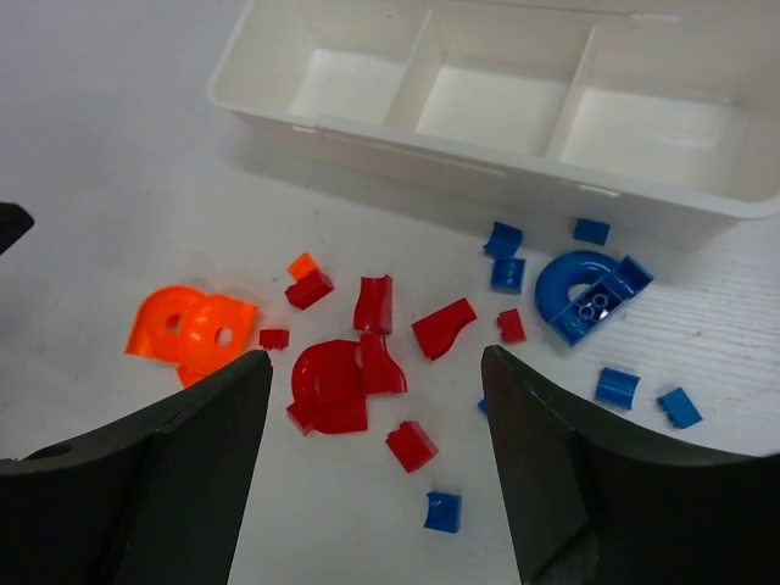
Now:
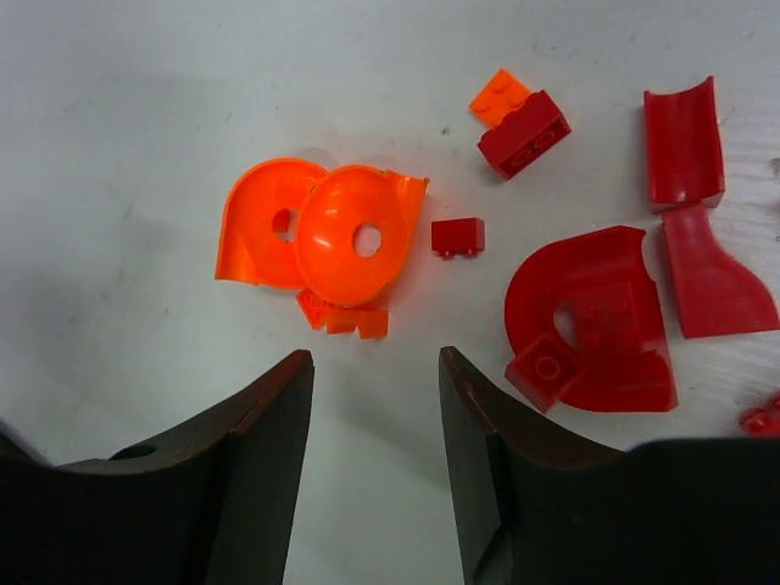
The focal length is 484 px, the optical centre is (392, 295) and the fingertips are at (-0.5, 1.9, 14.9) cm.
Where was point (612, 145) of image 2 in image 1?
[351, 298]
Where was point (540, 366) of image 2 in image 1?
[302, 409]
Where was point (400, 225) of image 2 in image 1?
[241, 330]
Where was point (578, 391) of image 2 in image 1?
[321, 423]
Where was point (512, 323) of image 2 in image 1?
[294, 385]
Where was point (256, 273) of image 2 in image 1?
[151, 351]
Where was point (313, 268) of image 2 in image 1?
[189, 351]
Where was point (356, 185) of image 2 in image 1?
[219, 306]
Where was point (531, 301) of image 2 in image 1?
[304, 374]
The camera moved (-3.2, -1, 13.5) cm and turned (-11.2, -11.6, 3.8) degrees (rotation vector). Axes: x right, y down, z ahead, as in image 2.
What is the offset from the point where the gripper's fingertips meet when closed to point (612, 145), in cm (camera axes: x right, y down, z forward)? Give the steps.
Same point in image 1: (351, 298)
Lens distortion: small
Without the rotation = (351, 298) rotated by (11.2, 11.6, -3.8) degrees = (447, 201)
Parallax in x = 447 - 612 = -165 px
Pixels from centre = 447 - 392 = 55 px
Depth = (focal length * move right - pixels from centre * move ahead) / parallax = (484 * (-3.2) - 55 * 13.5) / (-165) = (-1548.8 - 742.5) / (-165) = -2291.3 / (-165) = 13.9 cm
Right of the camera = (x - centre x) * depth / focal length = (612 - 392) * 13.9 / 484 = 6.3 cm
Down from the camera = (y - centre y) * depth / focal length = (145 - 295) * 13.9 / 484 = -4.3 cm
From the fingertips = (right, down, depth) - fingertips = (6.3, -4.3, 13.9) - (-0.5, 1.9, 14.9) = (6.8, -6.2, -1.0) cm
Between the fingers? no
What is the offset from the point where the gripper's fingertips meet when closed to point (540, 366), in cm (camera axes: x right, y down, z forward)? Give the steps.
Same point in image 1: (302, 409)
Lens distortion: small
Without the rotation = (302, 409) rotated by (11.2, 11.6, -3.8) degrees = (407, 313)
Parallax in x = 407 - 540 = -133 px
Pixels from centre = 407 - 392 = 15 px
Depth = (focal length * move right - pixels from centre * move ahead) / parallax = (484 * (-3.2) - 15 * 13.5) / (-133) = (-1548.8 - 202.5) / (-133) = -1751.3 / (-133) = 13.2 cm
Right of the camera = (x - centre x) * depth / focal length = (540 - 392) * 13.2 / 484 = 4.0 cm
Down from the camera = (y - centre y) * depth / focal length = (366 - 295) * 13.2 / 484 = 1.9 cm
From the fingertips = (right, down, depth) - fingertips = (4.0, 1.9, 13.2) - (-0.5, 1.9, 14.9) = (4.5, 0.0, -1.7) cm
Between the fingers? maybe
